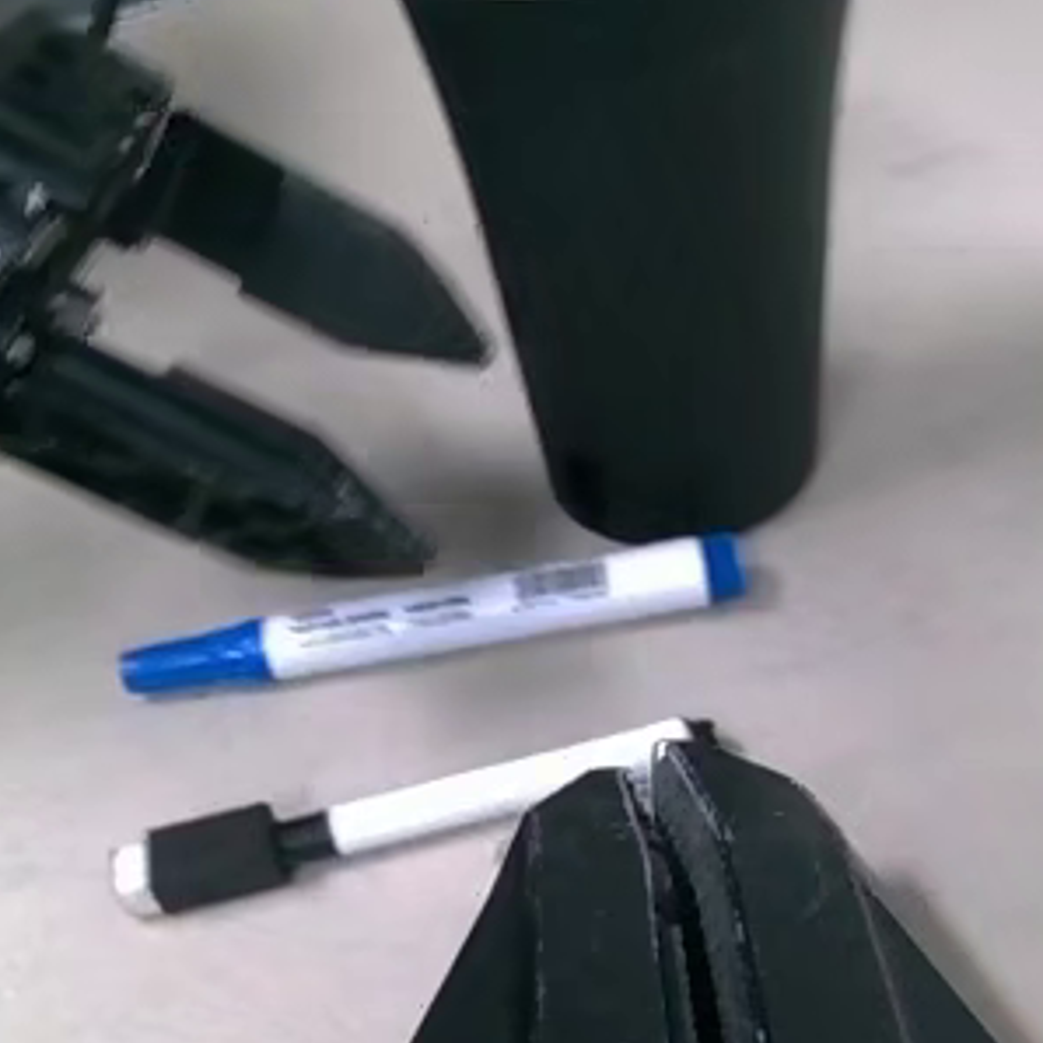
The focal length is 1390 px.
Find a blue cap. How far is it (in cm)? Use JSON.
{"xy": [229, 656], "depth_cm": 28.3}
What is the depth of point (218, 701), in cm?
28.7
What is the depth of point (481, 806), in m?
0.248
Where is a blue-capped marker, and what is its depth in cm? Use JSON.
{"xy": [663, 579], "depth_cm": 27.5}
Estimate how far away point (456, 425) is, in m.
0.338
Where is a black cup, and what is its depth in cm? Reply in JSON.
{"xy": [642, 281], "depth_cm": 25.6}
